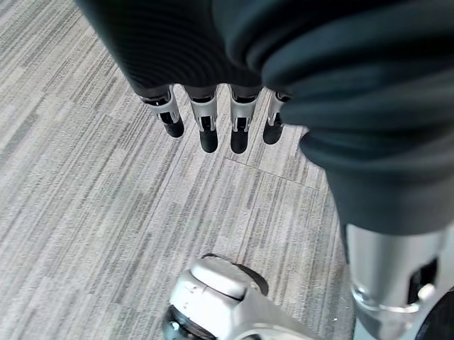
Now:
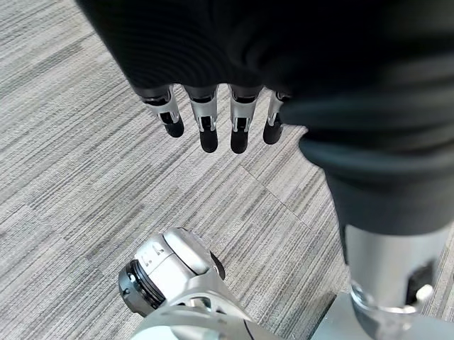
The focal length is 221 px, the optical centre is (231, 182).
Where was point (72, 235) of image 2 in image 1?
[95, 287]
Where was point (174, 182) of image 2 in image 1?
[169, 200]
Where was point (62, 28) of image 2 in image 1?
[12, 105]
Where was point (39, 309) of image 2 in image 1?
out of view
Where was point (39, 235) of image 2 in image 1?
[66, 299]
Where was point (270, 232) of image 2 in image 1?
[280, 209]
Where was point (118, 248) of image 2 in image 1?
[142, 282]
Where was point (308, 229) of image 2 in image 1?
[316, 191]
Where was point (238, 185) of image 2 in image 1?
[231, 177]
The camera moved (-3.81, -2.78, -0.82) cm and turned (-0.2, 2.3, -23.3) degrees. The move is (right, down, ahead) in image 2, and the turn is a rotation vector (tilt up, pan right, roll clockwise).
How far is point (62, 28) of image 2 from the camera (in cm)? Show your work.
Match in image 1: (12, 105)
Lens distortion: small
Corrected for the turn = (12, 105) rotated by (0.2, -2.3, 23.3) degrees = (45, 16)
Shift in x = 45 − 62 = -17 px
Pixels from centre = 45 − 231 = -186 px
Depth = (focal length × move right − pixels from centre × move ahead) / shift = (221 × (-3.81) − (-186) × (-0.82)) / (-17) = (-842.01 − 152.52) / (-17) = -994.53 / (-17) = 58.5 cm
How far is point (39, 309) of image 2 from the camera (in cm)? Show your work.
Match in image 1: out of view, so can't triangulate
Depth ≈ 45.3 cm
